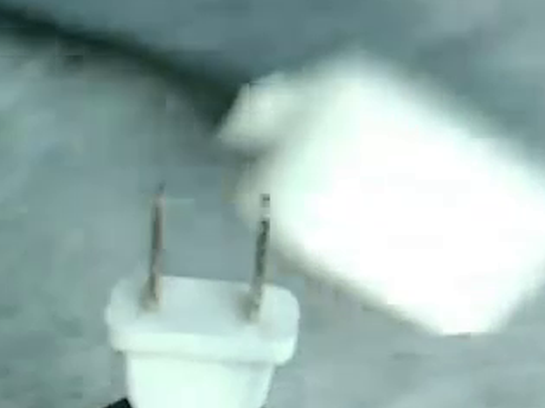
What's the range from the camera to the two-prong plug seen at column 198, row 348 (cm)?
Somewhere near 10.0cm.

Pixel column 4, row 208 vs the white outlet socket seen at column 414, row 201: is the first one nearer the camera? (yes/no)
no

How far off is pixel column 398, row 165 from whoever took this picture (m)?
The depth is 0.120m.

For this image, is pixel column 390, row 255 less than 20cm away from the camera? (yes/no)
yes

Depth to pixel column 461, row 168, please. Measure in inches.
About 4.7in.

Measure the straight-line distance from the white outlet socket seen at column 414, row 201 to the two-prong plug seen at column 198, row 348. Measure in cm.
The distance is about 4.3cm.

